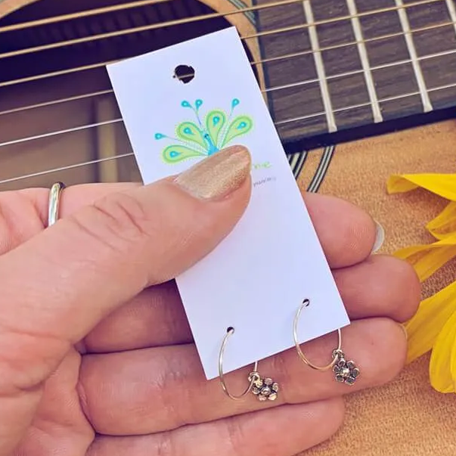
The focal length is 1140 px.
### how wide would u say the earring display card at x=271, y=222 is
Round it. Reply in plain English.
To grasp the earring display card at x=271, y=222, the gripper must open about 4 centimeters.

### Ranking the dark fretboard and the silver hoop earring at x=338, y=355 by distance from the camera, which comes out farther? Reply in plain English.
Out of the dark fretboard and the silver hoop earring at x=338, y=355, the one further from the camera is the dark fretboard.

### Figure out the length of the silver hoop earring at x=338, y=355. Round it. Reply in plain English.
At its longest, the silver hoop earring at x=338, y=355 measures roughly 2 centimeters.

